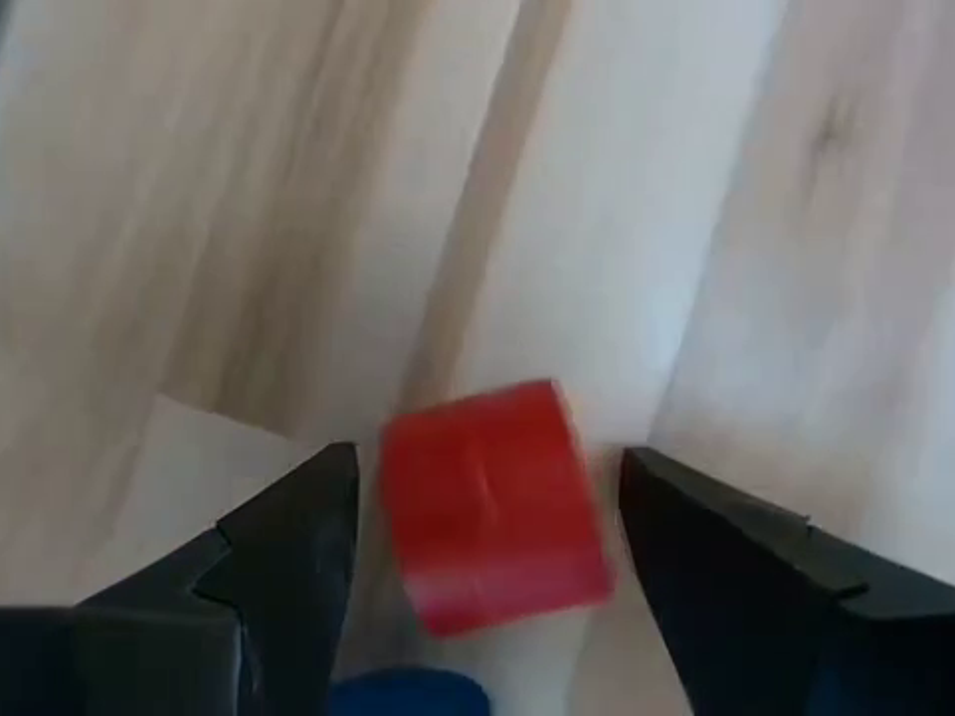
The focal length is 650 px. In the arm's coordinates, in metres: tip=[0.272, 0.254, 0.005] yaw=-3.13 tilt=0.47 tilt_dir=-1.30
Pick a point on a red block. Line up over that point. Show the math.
Red block: pixel (496, 504)
Spot straight below the gripper: (494, 471)
Offset right in the image ~ 0.000 m
Offset up in the image ~ -0.003 m
Image right, in the arm's axes = (cos(yaw), sin(yaw)) = (cos(-3.13), sin(-3.13)) = (-1.000, -0.012)
Image up, in the arm's axes = (-sin(yaw), cos(yaw)) = (0.012, -1.000)
Move = offset right * image right + offset up * image up = 0.000 * (-1.000, -0.012) + (-0.003) * (0.012, -1.000) = (0.000, 0.003) m
New position = tip + move = (0.272, 0.254) + (0.000, 0.003) = (0.272, 0.257) m
Distance to move = sqrt(0.000**2 + 0.003**2) = 0.003 m
Lined up before moving (within 0.02 m)? 0.003 < 0.02, so yes
